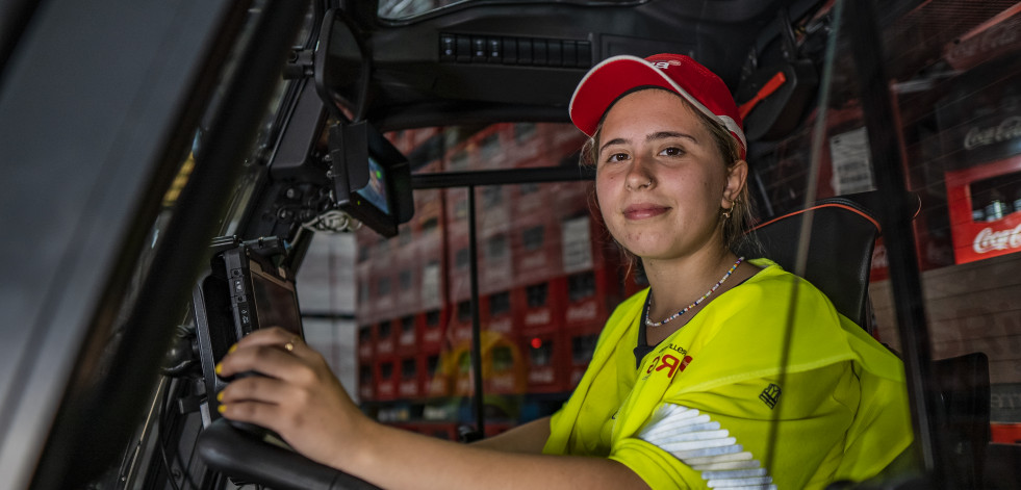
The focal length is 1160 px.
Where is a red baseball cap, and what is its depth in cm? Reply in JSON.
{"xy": [654, 76], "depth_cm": 148.1}
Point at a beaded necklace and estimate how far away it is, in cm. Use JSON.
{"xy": [696, 301], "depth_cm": 150.3}
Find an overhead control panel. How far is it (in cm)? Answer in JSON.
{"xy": [514, 51], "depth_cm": 215.1}
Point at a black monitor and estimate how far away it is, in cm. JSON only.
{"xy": [243, 300], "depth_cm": 130.9}
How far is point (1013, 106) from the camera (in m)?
1.15
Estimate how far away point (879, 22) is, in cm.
115.2
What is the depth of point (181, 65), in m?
1.05
